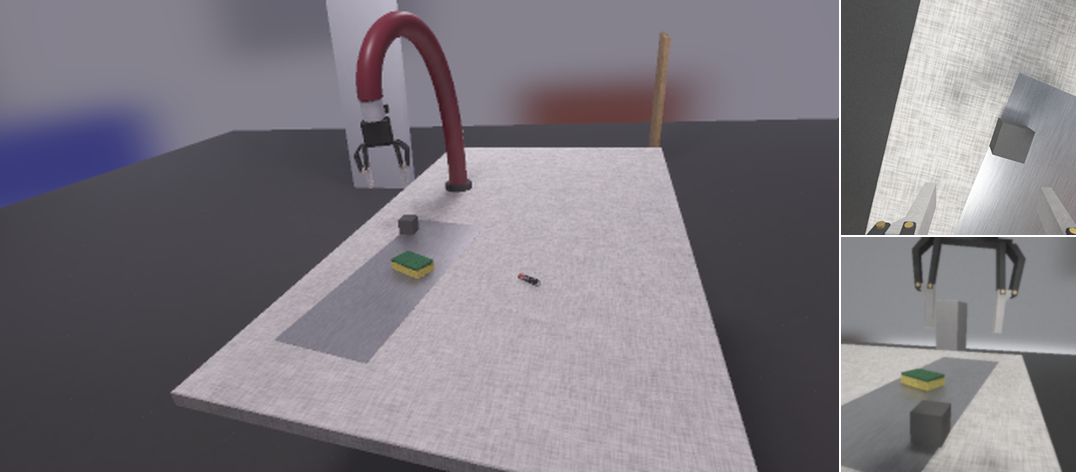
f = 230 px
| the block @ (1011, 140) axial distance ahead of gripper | 102 millimeters |
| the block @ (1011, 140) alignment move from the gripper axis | right 31 millimeters, then up 10 millimeters |
